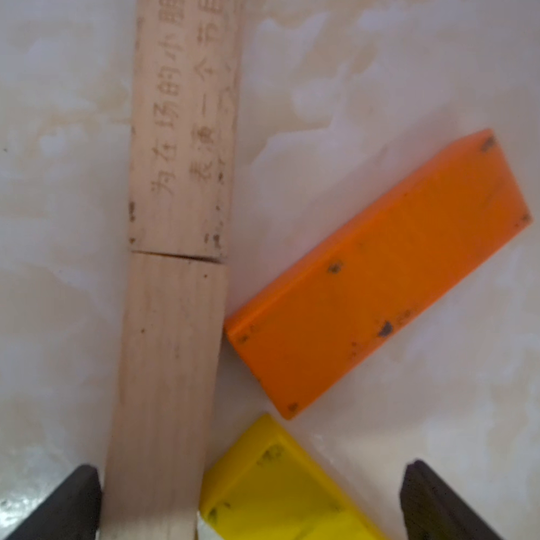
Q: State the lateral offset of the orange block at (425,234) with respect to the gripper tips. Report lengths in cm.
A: right by 4.8
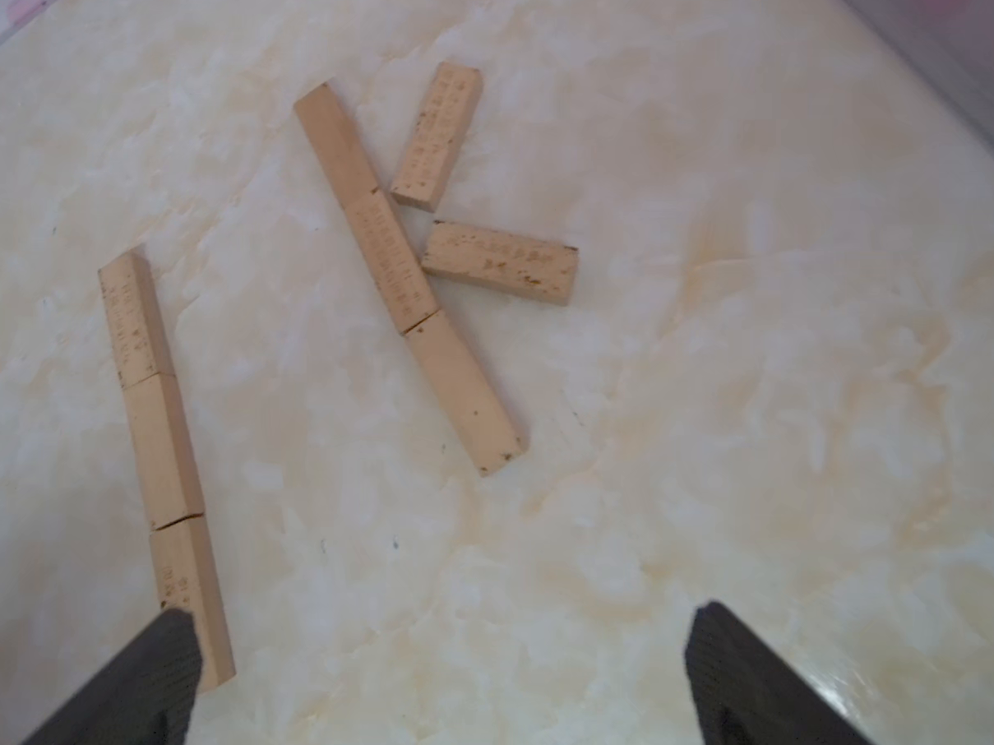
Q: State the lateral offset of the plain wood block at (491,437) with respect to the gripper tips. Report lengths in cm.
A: right by 2.6
